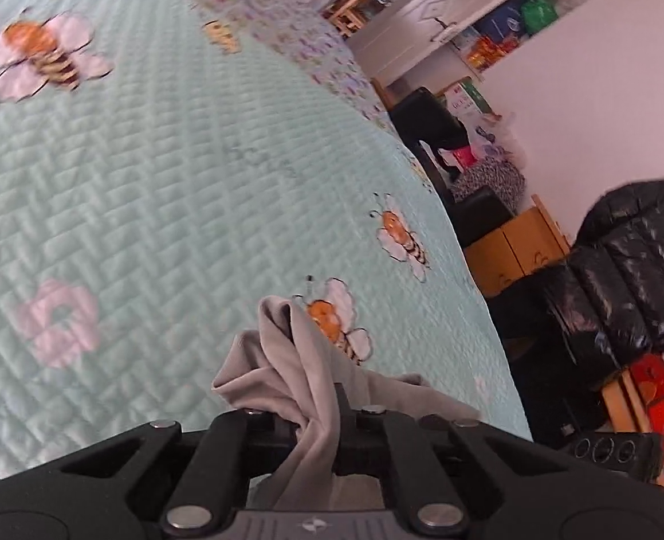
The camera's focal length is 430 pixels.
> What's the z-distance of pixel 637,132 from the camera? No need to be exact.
roughly 162 cm
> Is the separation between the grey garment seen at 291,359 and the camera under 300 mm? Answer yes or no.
yes
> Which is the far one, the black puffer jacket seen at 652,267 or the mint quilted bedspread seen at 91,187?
the black puffer jacket
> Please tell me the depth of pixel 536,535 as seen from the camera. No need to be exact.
roughly 5 cm
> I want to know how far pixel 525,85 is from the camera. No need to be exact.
roughly 212 cm
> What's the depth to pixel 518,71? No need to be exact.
roughly 218 cm
